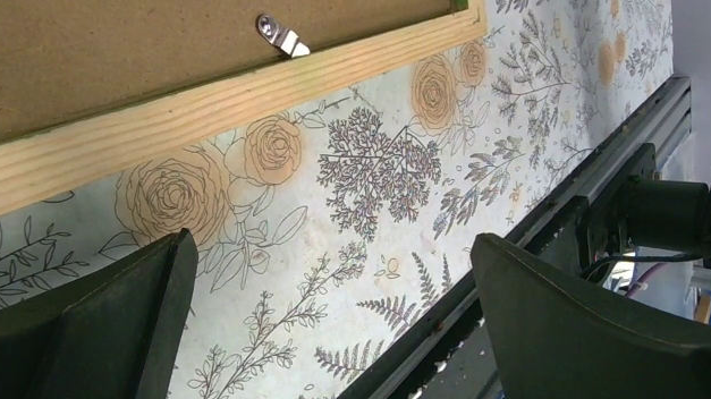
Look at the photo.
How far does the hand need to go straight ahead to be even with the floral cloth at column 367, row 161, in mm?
65 mm

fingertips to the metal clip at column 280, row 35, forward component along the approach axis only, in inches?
2.8 in

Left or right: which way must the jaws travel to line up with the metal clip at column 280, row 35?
left

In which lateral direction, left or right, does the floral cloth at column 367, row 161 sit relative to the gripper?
right

